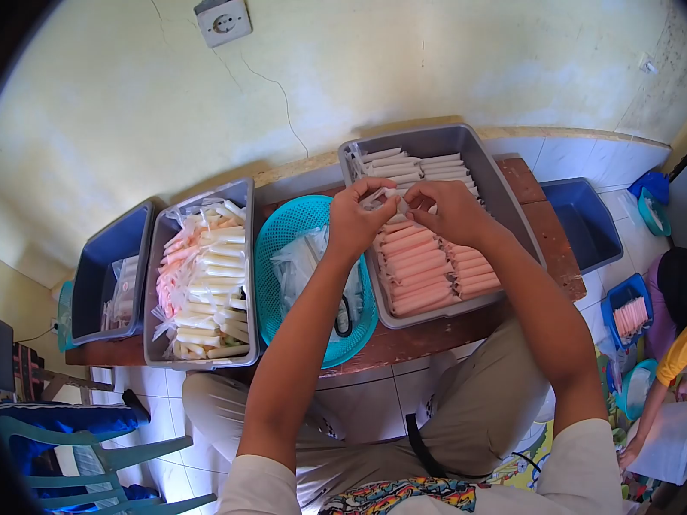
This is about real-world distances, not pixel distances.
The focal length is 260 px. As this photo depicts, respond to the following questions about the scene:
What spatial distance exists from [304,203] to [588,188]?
3.613 ft

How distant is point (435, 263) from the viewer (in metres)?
0.464

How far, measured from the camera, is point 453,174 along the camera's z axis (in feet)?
1.777

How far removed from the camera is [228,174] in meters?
0.617

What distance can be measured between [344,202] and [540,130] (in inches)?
26.80

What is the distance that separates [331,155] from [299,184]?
108 millimetres

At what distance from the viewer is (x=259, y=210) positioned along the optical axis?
26.14 inches

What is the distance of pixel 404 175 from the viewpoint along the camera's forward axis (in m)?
0.506

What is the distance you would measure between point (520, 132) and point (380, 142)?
44.7 centimetres

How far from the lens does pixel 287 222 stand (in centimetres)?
53.3

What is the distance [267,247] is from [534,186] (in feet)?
2.189

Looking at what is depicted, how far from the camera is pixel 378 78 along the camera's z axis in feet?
1.462

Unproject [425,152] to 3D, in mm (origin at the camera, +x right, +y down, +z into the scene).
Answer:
(182, -241, 548)

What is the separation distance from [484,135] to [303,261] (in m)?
0.566

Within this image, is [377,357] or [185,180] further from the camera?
[185,180]

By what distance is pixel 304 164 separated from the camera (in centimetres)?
62.0

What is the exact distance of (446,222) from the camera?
0.337m

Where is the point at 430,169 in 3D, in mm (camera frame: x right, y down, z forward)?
(193, -202, 551)

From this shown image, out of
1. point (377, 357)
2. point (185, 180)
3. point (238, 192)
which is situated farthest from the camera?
point (185, 180)

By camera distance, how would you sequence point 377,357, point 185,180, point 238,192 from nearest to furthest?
point 377,357 < point 238,192 < point 185,180

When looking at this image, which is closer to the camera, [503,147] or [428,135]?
[428,135]

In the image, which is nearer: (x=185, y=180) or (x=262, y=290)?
(x=262, y=290)

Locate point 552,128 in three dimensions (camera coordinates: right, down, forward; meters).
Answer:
(0.636, -0.415, 0.550)
